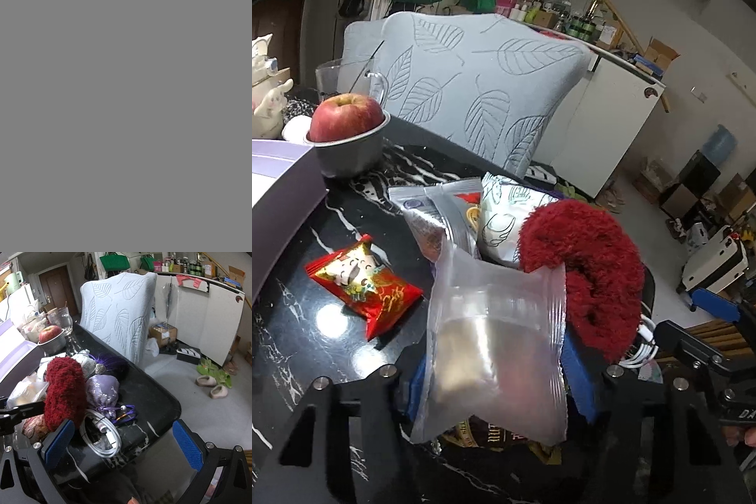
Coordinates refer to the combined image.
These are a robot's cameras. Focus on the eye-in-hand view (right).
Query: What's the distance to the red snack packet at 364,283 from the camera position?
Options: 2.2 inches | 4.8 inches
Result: 4.8 inches
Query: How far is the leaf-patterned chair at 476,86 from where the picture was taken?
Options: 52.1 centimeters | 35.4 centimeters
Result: 35.4 centimeters
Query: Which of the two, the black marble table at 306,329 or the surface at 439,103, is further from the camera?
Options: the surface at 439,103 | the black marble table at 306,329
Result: the surface at 439,103
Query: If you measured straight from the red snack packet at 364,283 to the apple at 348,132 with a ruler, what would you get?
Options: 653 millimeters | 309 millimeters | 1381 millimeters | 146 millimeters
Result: 146 millimeters
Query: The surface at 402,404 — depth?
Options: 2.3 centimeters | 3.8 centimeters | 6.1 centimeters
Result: 6.1 centimeters
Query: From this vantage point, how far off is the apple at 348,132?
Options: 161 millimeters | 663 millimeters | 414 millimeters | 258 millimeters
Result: 161 millimeters
